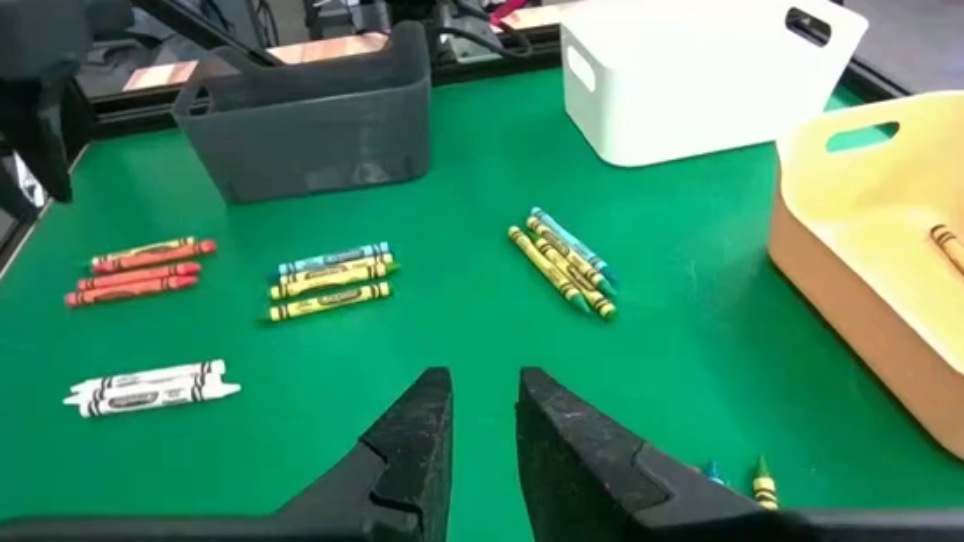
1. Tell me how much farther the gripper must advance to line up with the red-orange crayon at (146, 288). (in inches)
11.2 in.
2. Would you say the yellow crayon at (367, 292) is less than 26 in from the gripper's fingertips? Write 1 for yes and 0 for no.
1
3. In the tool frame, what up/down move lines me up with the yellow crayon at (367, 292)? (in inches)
The up/down offset of the yellow crayon at (367, 292) from the tool axis, in the tool frame, is 2.6 in down.
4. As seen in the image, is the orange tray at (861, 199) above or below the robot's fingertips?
In the image, the orange tray at (861, 199) is above the robot's fingertips.
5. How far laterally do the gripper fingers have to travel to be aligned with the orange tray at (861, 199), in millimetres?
Close to 259 mm to the right.
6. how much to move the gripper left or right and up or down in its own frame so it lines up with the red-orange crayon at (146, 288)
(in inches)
You'd move 8.5 in to the left and 2.9 in down.
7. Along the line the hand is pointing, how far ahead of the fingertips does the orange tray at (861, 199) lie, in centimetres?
Close to 26.8 cm.
